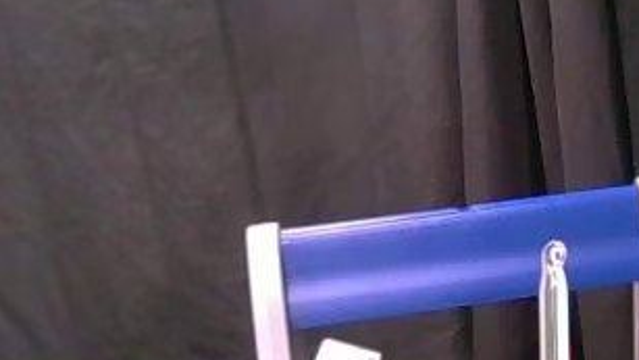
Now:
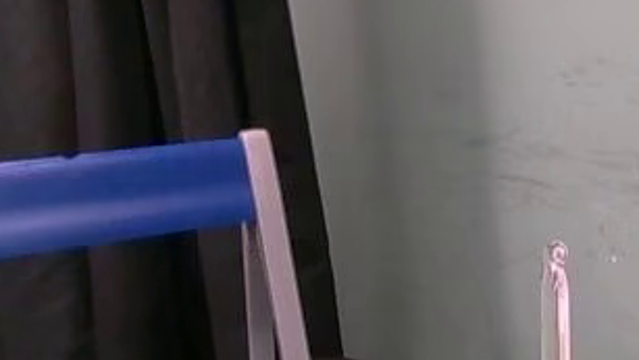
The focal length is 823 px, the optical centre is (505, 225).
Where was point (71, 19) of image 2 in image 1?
[461, 61]
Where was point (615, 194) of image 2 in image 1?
out of view
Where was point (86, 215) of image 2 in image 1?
[478, 272]
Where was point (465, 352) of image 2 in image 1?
out of view
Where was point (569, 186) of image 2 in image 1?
out of view
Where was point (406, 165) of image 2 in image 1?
out of view
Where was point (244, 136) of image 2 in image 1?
out of view
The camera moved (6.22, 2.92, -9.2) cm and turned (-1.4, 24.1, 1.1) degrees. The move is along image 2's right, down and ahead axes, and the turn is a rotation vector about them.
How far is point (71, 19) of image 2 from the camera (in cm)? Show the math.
In image 1: (461, 61)
Lens distortion: small
With the camera's turn undone = (461, 61) rotated by (1.4, -24.1, -1.1) degrees = (77, 23)
Disparity in x = 77 - 71 = 6 px, too small to triangulate
Depth by eye ≈ 107.0 cm
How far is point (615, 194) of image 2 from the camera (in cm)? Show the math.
In image 1: out of view, so can't triangulate
Depth by eye ≈ 93.6 cm
